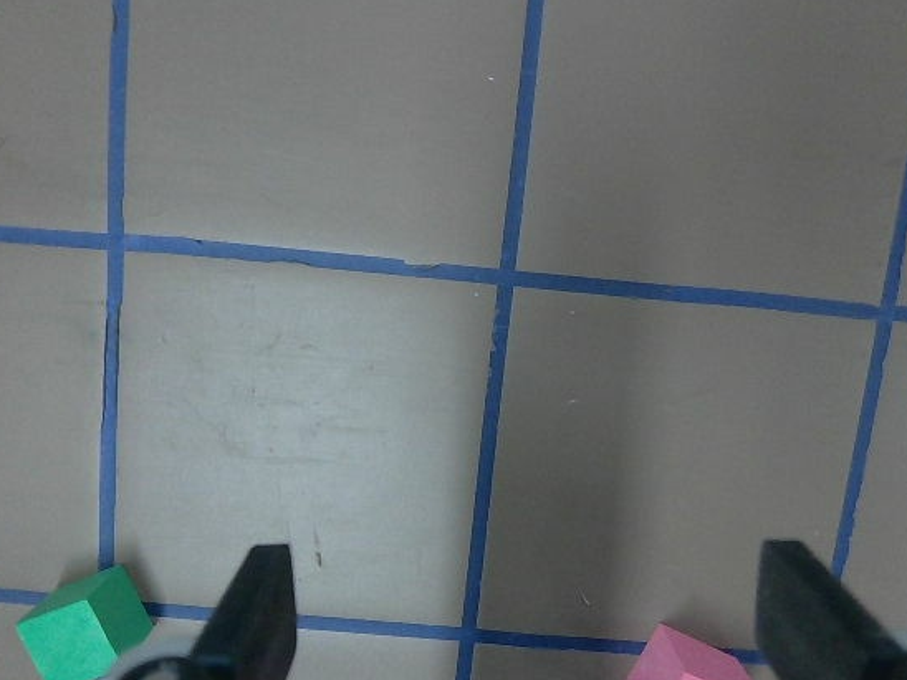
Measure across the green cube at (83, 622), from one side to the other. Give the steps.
Physical size: about 5.9 cm
Edge pixels: (65, 586), (107, 671)
Size in the image = sqrt((107 - 65)^2 + (671 - 586)^2) = 95 px
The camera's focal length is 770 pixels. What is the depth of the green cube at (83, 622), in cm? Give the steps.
Depth = focal length * physical size / size in the image = 770 * 5.9 / 95 = 47.8 cm
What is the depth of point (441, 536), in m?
0.50
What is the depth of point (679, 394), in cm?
48.6
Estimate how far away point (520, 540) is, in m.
0.50
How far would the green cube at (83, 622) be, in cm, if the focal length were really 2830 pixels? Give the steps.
Depth = focal length * physical size / size in the image = 2830 * 5.9 / 95 = 175.8 cm
